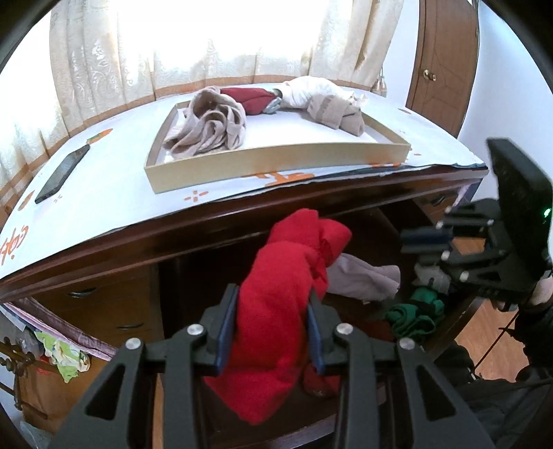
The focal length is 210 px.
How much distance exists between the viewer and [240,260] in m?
0.315

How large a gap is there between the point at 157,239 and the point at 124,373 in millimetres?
126

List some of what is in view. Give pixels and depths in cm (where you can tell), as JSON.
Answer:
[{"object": "pale lace curtains", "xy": [104, 59]}, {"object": "open dark wooden drawer", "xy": [214, 276], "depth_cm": 29.4}, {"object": "tray", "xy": [277, 166], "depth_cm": 18.8}, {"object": "white patterned tabletop covering", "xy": [104, 193], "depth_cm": 17.7}]

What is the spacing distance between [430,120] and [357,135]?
1215mm

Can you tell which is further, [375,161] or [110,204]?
[375,161]

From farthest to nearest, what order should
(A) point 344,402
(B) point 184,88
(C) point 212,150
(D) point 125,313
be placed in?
1. (B) point 184,88
2. (D) point 125,313
3. (C) point 212,150
4. (A) point 344,402

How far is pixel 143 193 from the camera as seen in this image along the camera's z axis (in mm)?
173

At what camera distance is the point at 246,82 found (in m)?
0.541

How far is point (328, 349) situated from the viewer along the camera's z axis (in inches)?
2.78

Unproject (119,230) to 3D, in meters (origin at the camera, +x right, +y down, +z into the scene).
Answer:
(-0.126, -0.005, 0.144)

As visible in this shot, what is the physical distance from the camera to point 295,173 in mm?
187

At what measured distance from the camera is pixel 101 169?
8.49 inches

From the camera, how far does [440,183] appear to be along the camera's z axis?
0.257 metres

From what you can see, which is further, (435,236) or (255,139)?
(255,139)

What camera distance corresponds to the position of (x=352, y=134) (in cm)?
27.2

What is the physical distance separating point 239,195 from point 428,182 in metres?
0.271

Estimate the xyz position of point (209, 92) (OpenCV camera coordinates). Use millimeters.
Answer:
(-62, -148, 175)

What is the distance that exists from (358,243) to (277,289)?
28.4 centimetres
